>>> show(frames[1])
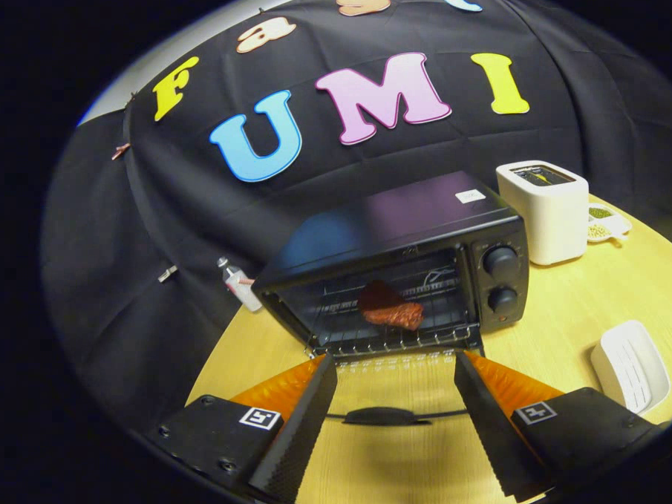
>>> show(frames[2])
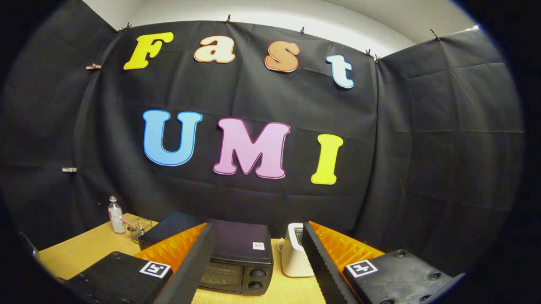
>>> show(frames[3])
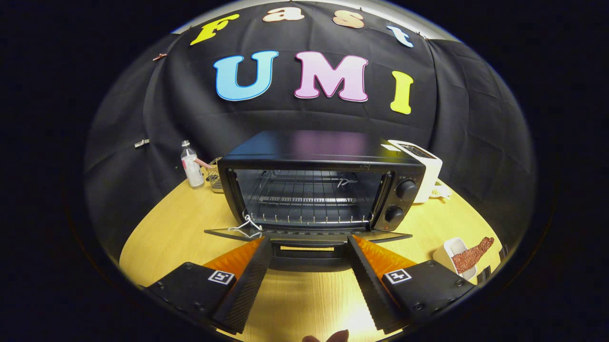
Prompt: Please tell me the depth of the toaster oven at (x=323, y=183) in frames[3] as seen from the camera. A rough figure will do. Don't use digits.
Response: forty-one centimetres

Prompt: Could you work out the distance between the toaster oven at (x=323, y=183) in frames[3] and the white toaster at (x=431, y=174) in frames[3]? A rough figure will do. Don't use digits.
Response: thirty-one centimetres

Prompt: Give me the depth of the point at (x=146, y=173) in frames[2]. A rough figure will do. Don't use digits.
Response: seventy-six centimetres

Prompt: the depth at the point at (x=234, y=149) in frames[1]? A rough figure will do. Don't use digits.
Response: seventy-one centimetres

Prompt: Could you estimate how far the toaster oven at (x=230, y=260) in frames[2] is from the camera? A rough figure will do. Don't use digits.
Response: thirty-two centimetres

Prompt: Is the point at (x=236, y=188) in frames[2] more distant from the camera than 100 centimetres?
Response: no

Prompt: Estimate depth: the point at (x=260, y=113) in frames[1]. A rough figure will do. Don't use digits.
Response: sixty-five centimetres

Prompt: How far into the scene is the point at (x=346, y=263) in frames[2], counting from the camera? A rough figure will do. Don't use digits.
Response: eight centimetres

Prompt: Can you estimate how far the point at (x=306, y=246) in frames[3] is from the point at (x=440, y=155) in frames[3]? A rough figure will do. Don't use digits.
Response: one hundred fourteen centimetres

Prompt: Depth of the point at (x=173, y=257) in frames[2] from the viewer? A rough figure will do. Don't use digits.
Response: eight centimetres

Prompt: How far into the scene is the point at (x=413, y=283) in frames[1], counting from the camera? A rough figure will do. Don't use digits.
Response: thirty-eight centimetres

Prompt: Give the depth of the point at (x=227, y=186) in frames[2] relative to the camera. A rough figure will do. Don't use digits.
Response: eighty-five centimetres

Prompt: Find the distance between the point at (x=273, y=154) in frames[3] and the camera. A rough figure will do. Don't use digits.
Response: twenty-two centimetres

